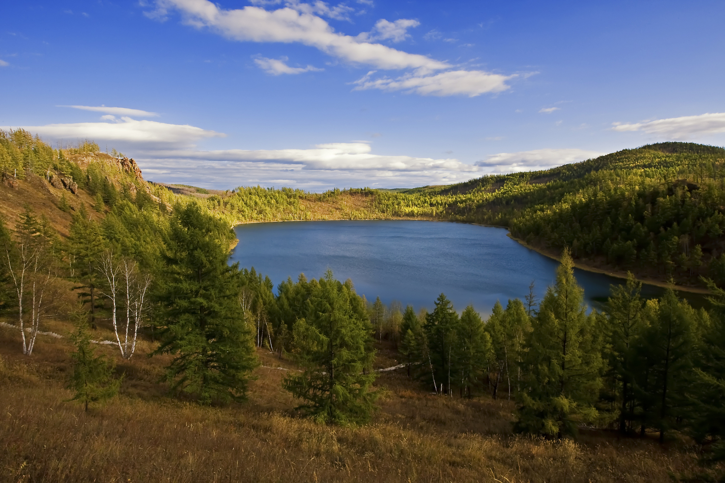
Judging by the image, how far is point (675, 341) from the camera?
679 inches

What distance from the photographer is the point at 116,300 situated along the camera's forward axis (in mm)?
26609

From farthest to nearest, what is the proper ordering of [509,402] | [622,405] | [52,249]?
[52,249], [509,402], [622,405]

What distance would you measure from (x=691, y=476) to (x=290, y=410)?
13.4 metres

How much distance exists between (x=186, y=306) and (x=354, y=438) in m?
8.03

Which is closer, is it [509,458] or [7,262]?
[509,458]

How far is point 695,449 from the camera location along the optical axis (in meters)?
14.8

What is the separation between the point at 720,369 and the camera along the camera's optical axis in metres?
12.9

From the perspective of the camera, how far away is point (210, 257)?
13.6m

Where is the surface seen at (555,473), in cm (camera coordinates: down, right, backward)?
(581, 484, -870)

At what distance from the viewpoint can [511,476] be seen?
8078 mm

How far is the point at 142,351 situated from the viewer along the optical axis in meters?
23.8

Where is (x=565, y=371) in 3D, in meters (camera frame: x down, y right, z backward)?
(5.69, 8.89, -15.16)

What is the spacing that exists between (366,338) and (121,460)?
11.8m

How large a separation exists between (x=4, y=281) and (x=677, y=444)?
3756 centimetres

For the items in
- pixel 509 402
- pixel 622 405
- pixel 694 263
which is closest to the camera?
pixel 622 405

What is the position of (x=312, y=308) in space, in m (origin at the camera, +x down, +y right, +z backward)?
(2.79, -2.07, -14.36)

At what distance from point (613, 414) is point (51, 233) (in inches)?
2202

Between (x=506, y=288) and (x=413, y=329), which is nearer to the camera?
(x=413, y=329)

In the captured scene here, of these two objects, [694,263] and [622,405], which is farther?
[694,263]

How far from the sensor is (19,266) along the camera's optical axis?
2027 cm

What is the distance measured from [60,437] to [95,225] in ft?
111

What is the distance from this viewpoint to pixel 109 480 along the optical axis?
4.81 metres
